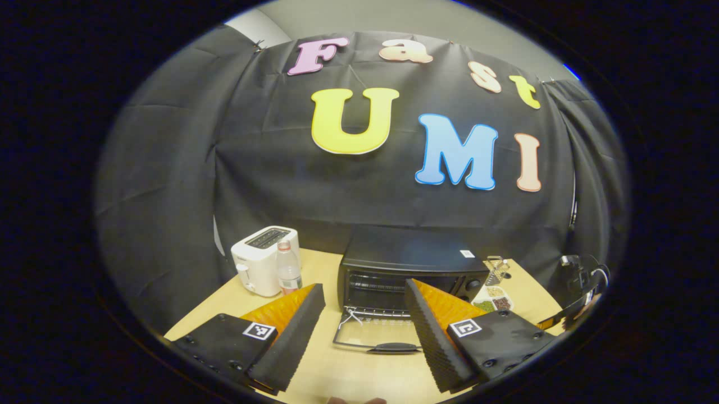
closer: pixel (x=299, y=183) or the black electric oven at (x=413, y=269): the black electric oven at (x=413, y=269)
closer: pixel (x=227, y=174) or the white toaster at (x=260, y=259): the white toaster at (x=260, y=259)
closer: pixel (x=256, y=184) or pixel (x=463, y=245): pixel (x=463, y=245)
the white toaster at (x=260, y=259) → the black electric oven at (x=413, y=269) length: 0.369 meters
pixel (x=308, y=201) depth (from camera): 0.712 meters
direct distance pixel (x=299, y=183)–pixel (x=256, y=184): 0.222 meters
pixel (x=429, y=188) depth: 0.657 meters
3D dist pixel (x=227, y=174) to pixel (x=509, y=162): 1.325 meters
